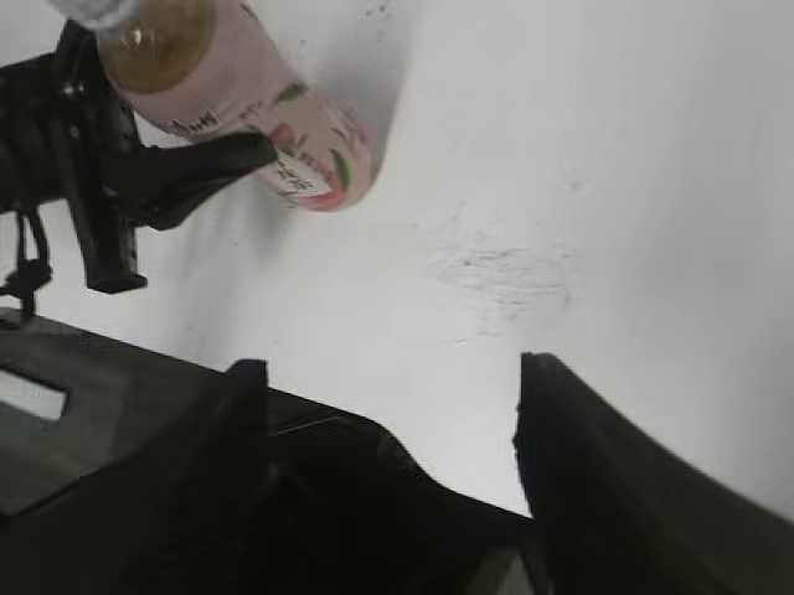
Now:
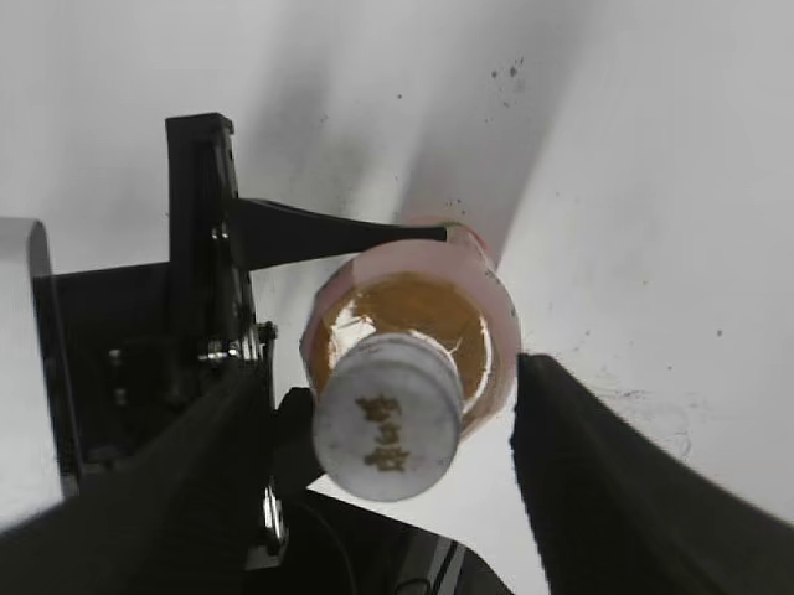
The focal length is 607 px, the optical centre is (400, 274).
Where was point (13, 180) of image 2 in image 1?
hidden
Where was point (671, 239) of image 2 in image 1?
[521, 110]
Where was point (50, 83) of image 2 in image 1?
hidden
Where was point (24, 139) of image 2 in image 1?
hidden
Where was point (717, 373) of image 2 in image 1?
[581, 221]
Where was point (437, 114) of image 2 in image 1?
[331, 50]
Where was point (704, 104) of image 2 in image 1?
[529, 0]
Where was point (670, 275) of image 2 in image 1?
[525, 140]
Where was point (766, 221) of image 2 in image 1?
[597, 78]
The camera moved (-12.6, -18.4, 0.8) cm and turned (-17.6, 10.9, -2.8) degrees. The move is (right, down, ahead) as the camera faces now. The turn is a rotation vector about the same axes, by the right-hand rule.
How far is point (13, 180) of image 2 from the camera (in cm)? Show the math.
Same point in image 1: hidden, so can't triangulate
Depth by eye ≈ 35.9 cm
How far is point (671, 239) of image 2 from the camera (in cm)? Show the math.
Same point in image 1: (521, 110)
Lens distortion: small
Corrected for the turn = (521, 110) rotated by (17.6, -10.9, 2.8) degrees = (426, -105)
Shift in y = -105 − 239 = -344 px
Pixels from centre = -105 − 274 = -379 px
Depth = (focal length × move down − pixels from centre × move ahead) ÷ shift = (607 × (-18.4) − (-379) × 0.8) ÷ (-344) = (-11168.8 − (-303.2)) ÷ (-344) = -10865.6 ÷ (-344) = 31.6 cm
